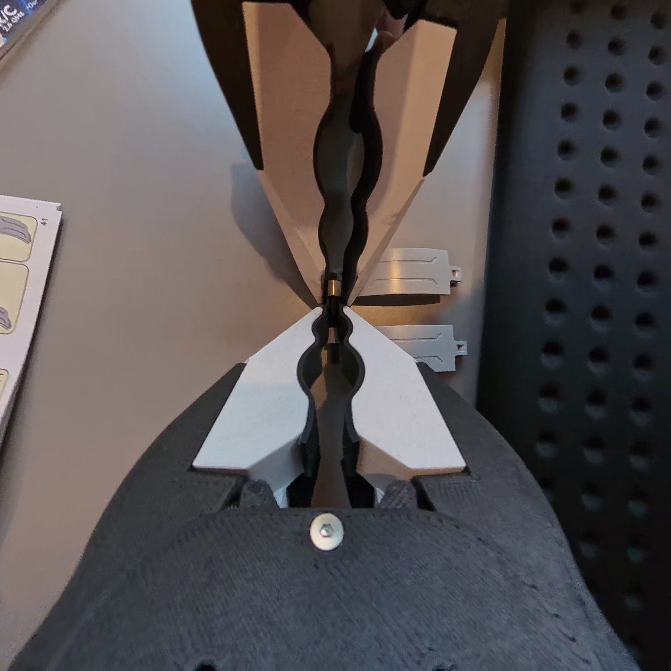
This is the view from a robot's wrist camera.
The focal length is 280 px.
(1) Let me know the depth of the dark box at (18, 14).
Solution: Around 6.0 in.
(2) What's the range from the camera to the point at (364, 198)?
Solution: Around 4.4 in.
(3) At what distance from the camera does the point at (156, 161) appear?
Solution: Around 6.1 in.
